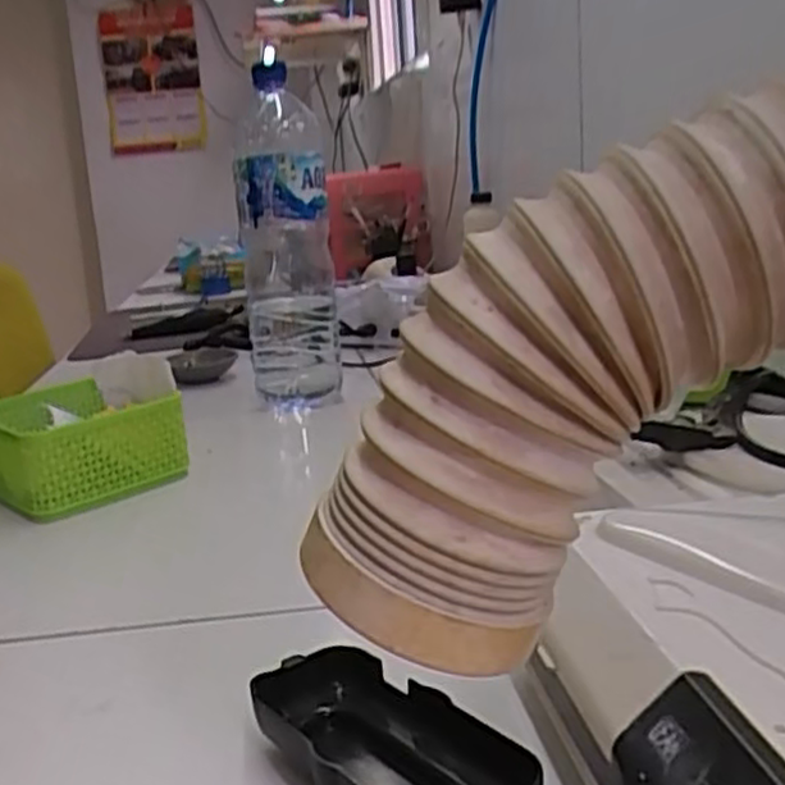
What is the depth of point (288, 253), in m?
0.770
